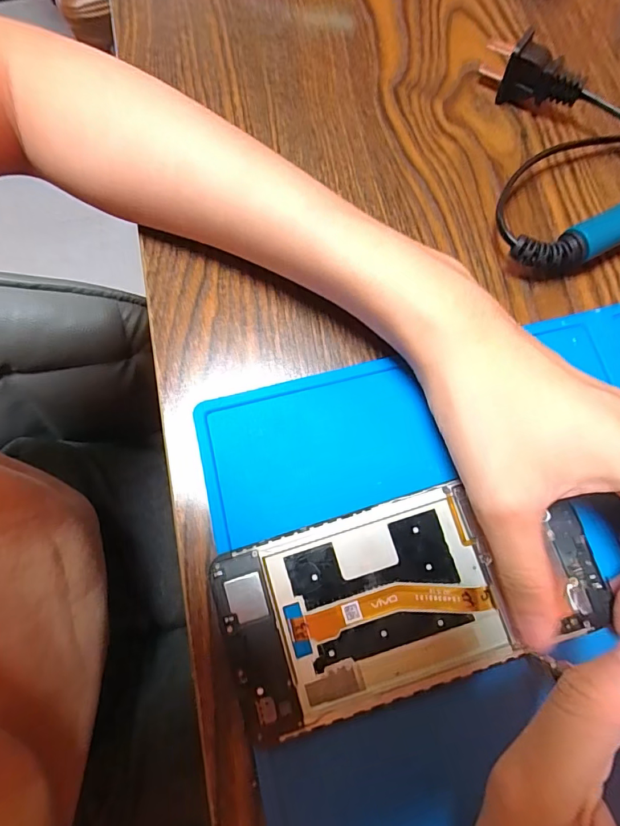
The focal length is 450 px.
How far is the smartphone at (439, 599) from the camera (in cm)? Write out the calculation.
Edge pixels: (230, 658), (615, 532)
True size across the view ≈ 16.3 cm
Size in pixels = √((615 − 230)² + (658 − 532)²) = 405 px
Depth = focal length × true size / size in pixels = 450 × 16.3 / 405 = 18.1 cm
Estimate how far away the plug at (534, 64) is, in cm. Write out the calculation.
Edge pixels: (497, 85), (583, 85)
True size across the view ≈ 4.4 cm
Size in pixels = 583 − 497 = 86 px
Depth = focal length × true size / size in pixels = 450 × 4.4 / 86 = 23.0 cm
